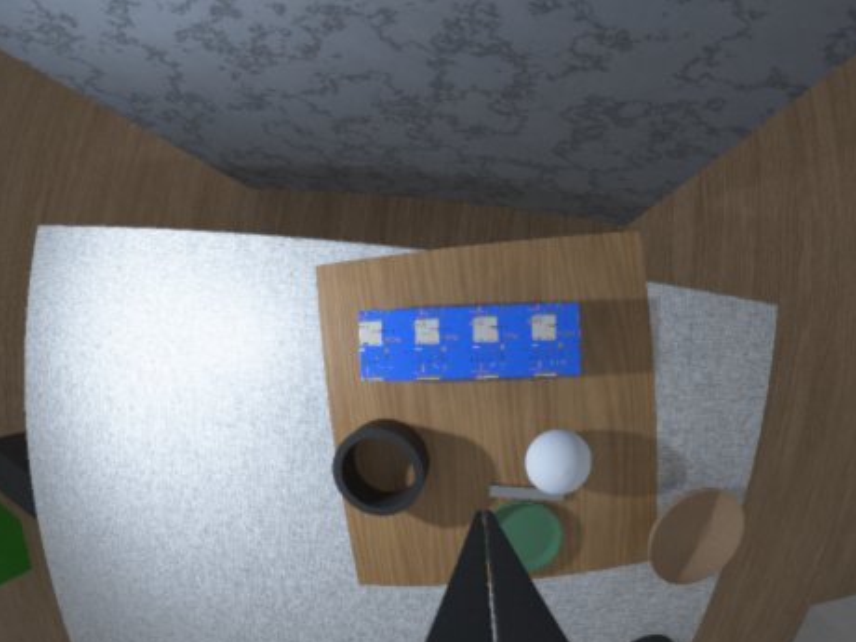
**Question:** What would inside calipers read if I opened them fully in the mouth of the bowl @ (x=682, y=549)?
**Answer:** 0.123 m

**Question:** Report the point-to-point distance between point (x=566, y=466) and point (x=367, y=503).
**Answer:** 0.205 m

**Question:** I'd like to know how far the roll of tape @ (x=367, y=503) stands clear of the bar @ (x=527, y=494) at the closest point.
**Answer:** 0.069 m

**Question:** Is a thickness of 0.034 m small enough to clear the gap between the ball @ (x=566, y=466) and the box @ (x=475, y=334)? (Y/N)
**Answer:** Y

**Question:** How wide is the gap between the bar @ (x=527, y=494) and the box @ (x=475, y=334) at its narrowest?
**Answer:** 0.122 m

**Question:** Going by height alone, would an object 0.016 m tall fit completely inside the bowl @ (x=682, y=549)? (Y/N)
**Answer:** Y

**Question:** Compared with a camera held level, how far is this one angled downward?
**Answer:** 82°

